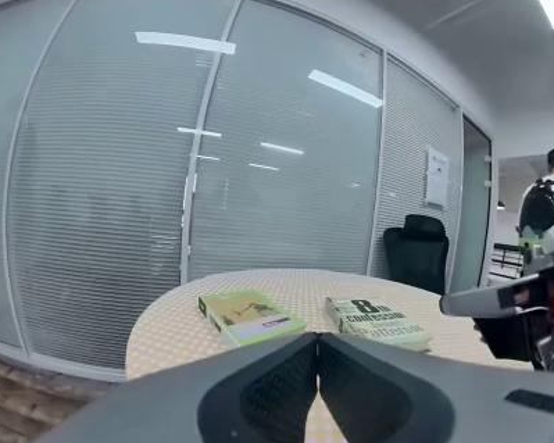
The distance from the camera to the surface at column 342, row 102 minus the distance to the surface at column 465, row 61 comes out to -384 mm.
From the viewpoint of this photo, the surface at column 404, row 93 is 1323 mm away.
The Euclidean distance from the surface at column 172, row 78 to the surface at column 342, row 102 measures 970 mm.
